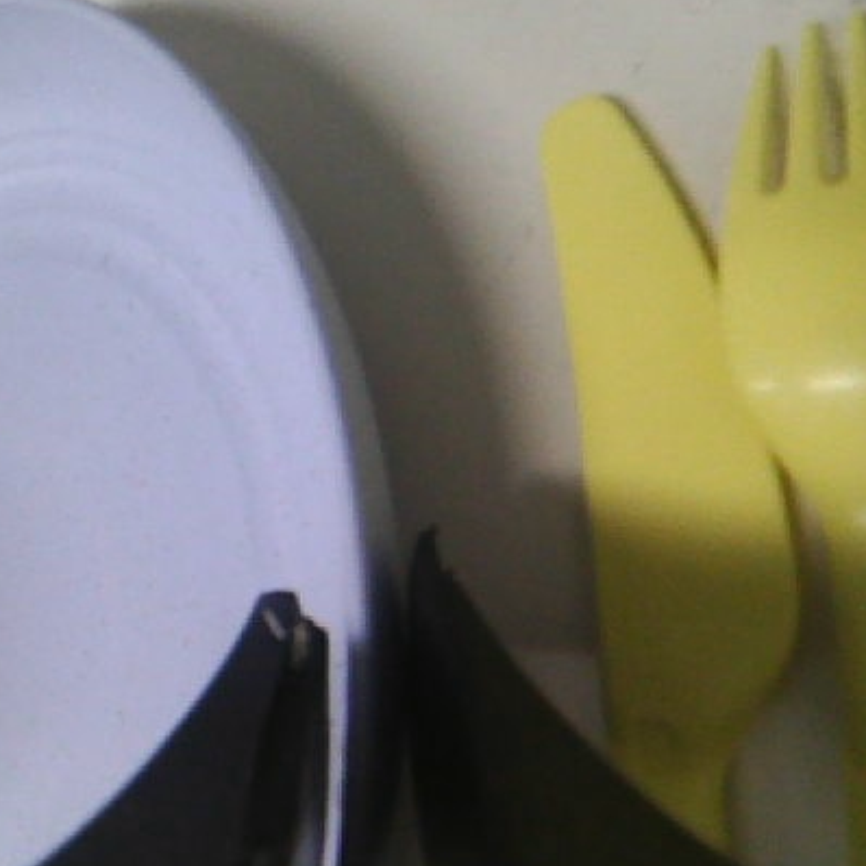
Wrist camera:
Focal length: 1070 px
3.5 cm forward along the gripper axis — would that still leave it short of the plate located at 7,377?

yes

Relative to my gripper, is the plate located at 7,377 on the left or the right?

left

